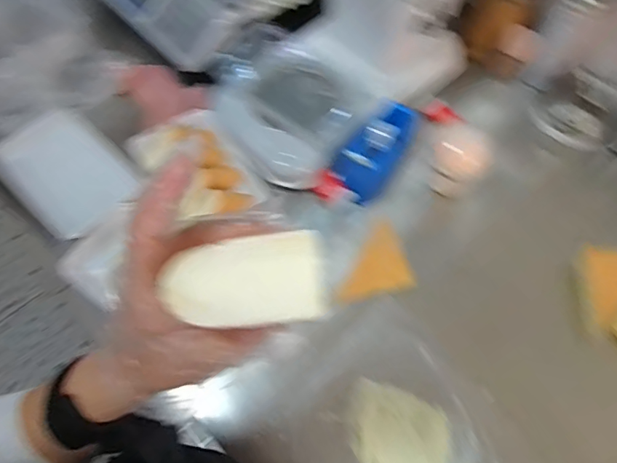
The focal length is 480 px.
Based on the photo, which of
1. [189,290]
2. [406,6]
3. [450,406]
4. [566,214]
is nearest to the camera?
[189,290]

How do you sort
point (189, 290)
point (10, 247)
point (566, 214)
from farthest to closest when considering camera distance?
point (10, 247), point (566, 214), point (189, 290)

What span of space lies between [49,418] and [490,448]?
47.7 cm

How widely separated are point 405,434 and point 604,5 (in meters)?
0.655

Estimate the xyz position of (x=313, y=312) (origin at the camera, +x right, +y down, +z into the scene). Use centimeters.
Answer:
(0.2, 3.9, 22.8)

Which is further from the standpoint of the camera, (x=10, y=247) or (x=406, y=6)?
(x=10, y=247)

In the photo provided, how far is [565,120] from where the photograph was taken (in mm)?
762

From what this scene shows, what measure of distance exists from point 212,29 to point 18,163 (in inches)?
14.01

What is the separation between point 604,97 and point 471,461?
0.572 metres

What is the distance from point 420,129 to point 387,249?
18.8 centimetres

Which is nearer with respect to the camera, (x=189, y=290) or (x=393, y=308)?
(x=189, y=290)

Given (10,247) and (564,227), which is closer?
(564,227)

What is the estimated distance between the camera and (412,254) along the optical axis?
1.103 m

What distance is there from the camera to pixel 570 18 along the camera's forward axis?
0.725 m

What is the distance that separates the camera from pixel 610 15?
2.264 ft

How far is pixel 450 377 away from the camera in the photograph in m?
0.613

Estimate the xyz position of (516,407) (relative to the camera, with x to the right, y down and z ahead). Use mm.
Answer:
(258, 218, 592)

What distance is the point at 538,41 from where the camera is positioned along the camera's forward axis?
0.764 meters

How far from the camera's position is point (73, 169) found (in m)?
0.729

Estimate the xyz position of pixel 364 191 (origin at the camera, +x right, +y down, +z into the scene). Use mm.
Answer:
(81, -58, 691)

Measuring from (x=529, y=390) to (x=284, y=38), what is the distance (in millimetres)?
627

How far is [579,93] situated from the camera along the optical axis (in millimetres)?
752

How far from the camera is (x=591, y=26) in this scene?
28.06 inches
